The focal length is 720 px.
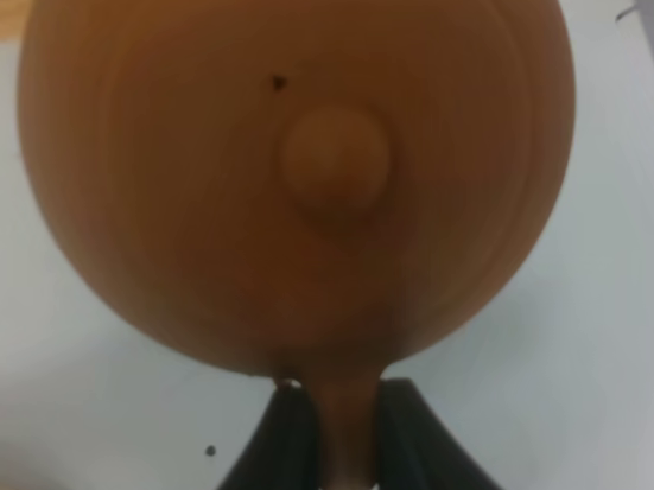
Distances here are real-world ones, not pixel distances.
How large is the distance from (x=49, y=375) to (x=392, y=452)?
0.460ft

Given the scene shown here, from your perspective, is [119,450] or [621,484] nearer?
[119,450]

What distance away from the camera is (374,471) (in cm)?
11.3

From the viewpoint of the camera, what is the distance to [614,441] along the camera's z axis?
11.81 inches

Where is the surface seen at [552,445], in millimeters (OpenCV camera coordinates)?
(87, 78, 286)

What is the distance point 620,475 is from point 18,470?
23.0cm

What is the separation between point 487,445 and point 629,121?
0.445ft

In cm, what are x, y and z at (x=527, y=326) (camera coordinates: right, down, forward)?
(7.6, 3.1, 27.6)

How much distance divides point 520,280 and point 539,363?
3.4 centimetres

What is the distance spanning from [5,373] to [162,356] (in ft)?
0.14

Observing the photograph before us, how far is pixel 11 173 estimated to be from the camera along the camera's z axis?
0.20m

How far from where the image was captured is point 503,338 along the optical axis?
272mm

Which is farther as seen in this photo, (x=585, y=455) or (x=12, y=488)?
(x=585, y=455)

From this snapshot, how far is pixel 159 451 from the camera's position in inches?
8.72

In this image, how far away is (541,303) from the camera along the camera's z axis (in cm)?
27.8

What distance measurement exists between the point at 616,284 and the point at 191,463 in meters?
0.18

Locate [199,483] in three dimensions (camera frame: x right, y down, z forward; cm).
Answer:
(-4.0, 7.4, 22.7)

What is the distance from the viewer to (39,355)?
206 mm

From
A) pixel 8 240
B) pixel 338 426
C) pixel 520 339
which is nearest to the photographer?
pixel 338 426

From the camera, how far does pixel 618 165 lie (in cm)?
28.5

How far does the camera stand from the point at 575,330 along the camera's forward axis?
0.29m

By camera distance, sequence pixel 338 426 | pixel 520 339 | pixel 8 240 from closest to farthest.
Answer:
pixel 338 426 < pixel 8 240 < pixel 520 339
